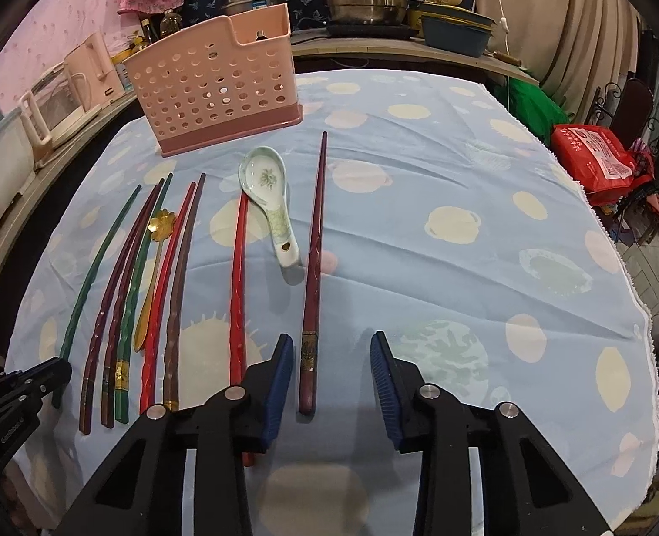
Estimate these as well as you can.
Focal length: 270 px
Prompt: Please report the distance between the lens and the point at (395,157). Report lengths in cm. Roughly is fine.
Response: 21

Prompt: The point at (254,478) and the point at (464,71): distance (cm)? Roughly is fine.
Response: 91

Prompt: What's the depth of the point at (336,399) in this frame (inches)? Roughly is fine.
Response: 4

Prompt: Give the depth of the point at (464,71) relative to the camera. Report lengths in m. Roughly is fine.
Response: 0.55

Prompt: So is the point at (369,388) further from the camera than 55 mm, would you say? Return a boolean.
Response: True

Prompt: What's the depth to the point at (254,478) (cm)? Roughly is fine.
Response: 9

